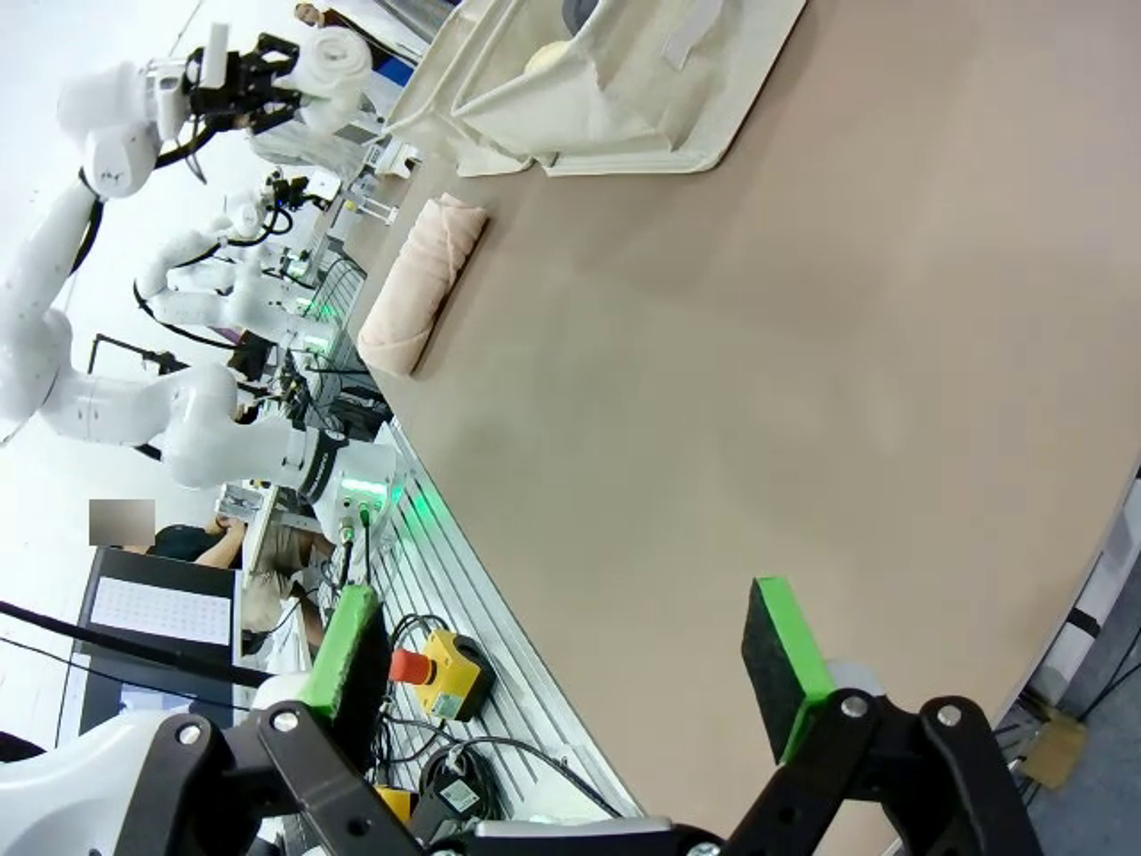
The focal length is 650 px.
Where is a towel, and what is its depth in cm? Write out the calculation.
Pixel: (394, 334)
Edge pixels: (378, 368), (460, 202)
Size in the image = √((460 - 378)² + (368 - 202)²) = 185 px
Physical size ≈ 21.3 cm
Depth = focal length × physical size / size in the image = 650 × 21.3 / 185 = 74.8 cm
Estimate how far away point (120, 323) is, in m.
3.945
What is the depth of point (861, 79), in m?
0.310
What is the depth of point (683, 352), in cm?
36.9
